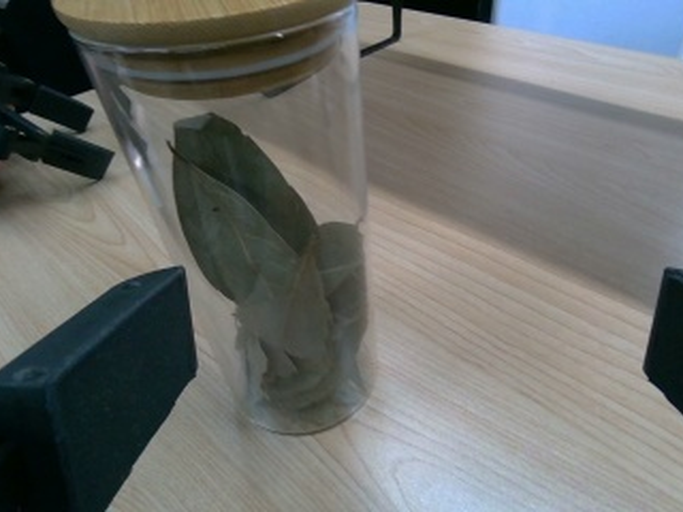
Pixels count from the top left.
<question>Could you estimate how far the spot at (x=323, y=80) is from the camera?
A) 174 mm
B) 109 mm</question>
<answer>B</answer>
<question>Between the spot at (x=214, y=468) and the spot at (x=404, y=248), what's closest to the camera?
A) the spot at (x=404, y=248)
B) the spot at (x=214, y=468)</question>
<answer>B</answer>
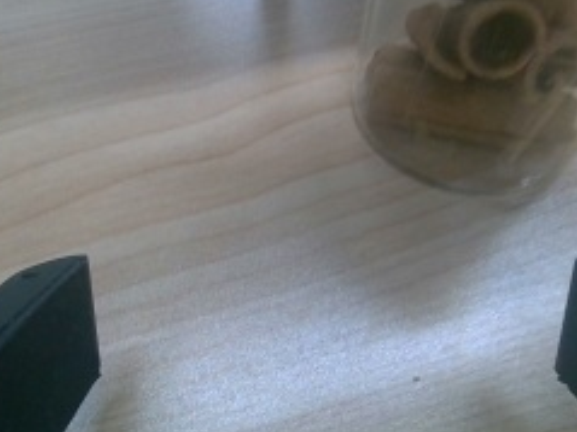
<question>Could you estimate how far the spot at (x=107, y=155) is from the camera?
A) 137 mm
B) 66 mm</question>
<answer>A</answer>
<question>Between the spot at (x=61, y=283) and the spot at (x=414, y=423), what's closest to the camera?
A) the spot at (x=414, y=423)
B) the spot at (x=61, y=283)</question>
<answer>B</answer>
